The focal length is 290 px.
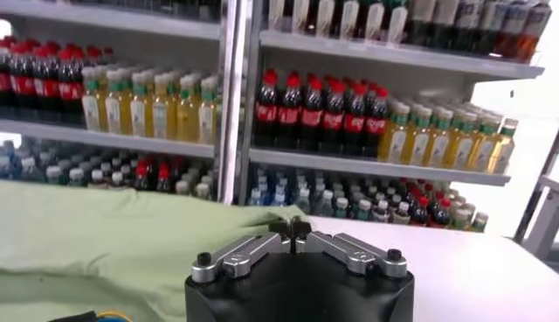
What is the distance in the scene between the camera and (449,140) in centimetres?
94.7

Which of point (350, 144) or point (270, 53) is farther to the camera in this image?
point (270, 53)

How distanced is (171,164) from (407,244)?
2.979 ft

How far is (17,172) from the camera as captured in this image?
0.983 meters

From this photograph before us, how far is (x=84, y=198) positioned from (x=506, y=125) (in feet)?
3.775

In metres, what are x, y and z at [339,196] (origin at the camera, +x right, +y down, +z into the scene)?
(0.201, 0.113, 1.031)

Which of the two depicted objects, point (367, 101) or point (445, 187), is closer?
point (367, 101)

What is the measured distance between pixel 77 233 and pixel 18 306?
9.7 cm

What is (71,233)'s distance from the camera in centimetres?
31.4

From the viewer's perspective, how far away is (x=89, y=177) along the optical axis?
101.4cm

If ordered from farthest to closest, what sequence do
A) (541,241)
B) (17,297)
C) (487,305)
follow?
(541,241) > (487,305) > (17,297)

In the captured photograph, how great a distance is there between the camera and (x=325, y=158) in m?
0.928

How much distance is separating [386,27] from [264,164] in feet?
2.140

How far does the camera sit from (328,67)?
3.904ft

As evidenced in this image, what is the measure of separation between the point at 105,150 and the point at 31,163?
25.0cm

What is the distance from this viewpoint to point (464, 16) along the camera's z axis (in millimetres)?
865

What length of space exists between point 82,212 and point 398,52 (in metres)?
0.874

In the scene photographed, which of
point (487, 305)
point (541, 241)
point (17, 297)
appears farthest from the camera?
point (541, 241)

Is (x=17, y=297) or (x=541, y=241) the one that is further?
(x=541, y=241)

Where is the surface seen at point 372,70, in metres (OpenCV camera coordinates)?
(0.373, -0.390, 1.201)

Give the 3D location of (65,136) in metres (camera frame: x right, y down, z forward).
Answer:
(-0.687, -0.087, 0.906)

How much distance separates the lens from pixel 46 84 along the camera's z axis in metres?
0.883

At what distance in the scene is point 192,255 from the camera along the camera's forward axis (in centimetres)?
30.3
